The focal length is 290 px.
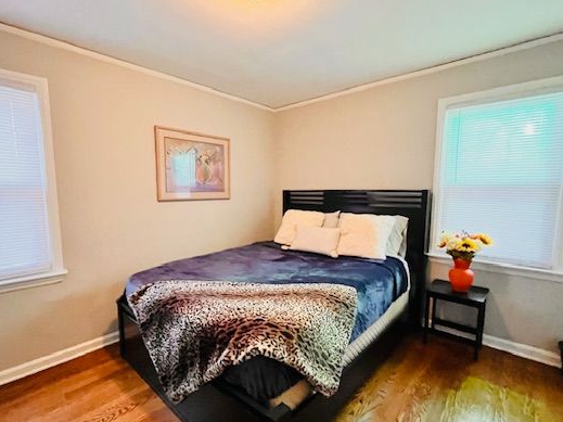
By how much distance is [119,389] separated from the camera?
1.81 metres

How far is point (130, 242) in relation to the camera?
8.19 feet

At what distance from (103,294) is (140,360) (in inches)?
30.0

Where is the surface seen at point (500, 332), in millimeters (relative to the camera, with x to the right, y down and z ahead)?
(1820, 1028, 2544)

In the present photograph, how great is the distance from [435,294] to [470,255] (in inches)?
16.2

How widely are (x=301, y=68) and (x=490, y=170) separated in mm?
1844

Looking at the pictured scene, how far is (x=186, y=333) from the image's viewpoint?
1413 mm

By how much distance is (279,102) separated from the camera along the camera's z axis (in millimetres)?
3676

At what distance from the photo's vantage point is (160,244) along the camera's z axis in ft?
8.92

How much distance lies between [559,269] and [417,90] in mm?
1854

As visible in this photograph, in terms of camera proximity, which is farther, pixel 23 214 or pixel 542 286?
pixel 542 286

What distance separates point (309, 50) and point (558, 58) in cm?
177

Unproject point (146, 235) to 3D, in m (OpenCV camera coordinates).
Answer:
(-1.29, 0.24, 2.62)

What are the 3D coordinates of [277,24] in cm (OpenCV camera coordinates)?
(-4, -123, 195)

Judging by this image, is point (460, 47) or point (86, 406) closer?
point (86, 406)

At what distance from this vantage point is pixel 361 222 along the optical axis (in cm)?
278

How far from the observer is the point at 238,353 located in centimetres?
118

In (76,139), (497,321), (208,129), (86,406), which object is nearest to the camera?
(86,406)

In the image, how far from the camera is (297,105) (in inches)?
146

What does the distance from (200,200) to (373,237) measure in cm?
179

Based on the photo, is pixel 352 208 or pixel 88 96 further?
pixel 352 208

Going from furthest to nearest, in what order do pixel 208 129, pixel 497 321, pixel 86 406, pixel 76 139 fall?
1. pixel 208 129
2. pixel 497 321
3. pixel 76 139
4. pixel 86 406

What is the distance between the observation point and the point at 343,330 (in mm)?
1545
